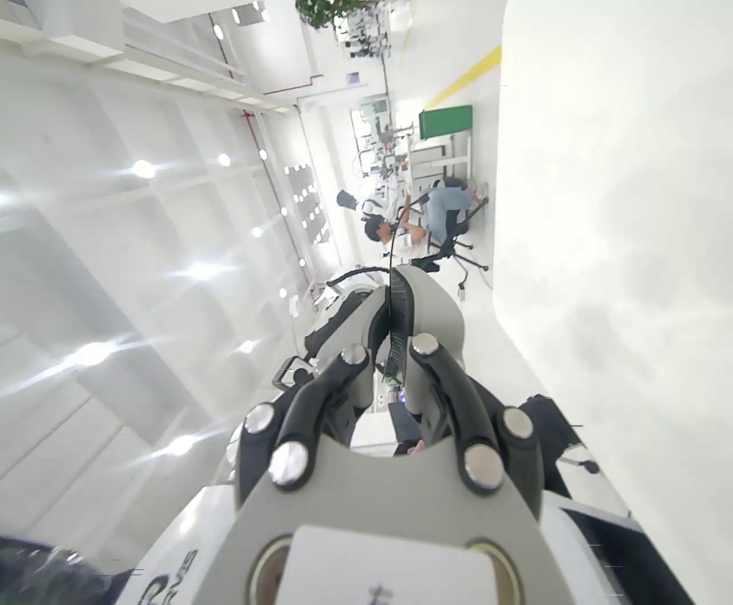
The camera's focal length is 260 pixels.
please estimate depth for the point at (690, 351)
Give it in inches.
Its depth is about 7.9 inches.
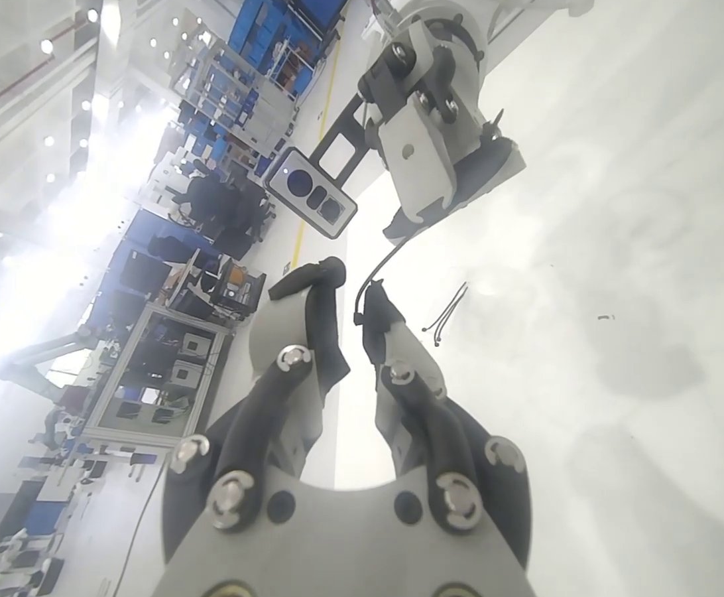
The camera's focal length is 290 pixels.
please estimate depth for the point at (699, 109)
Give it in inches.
Its depth is about 11.5 inches.
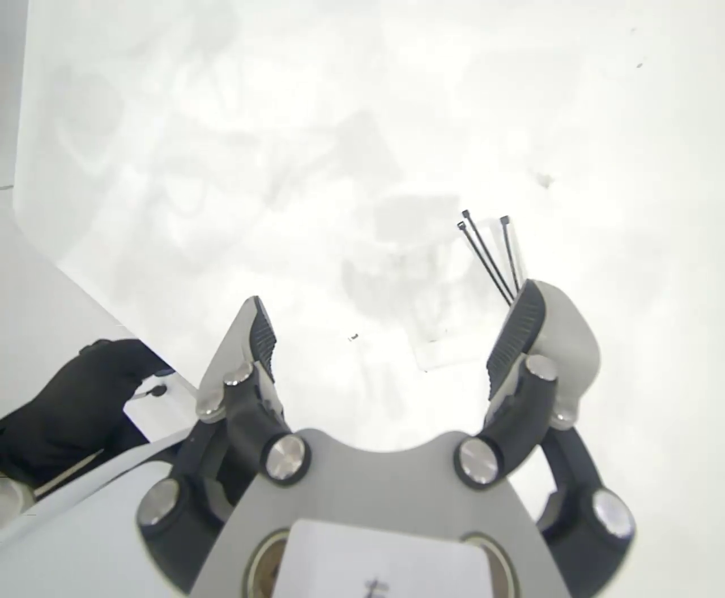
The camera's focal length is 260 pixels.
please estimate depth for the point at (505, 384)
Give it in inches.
Its depth is about 3.1 inches.
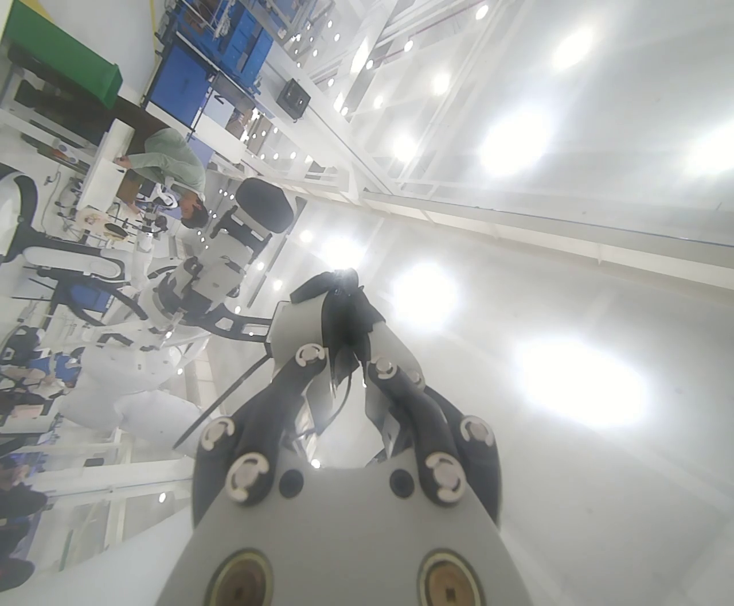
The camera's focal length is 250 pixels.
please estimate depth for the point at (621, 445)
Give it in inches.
Its depth is about 115.5 inches.
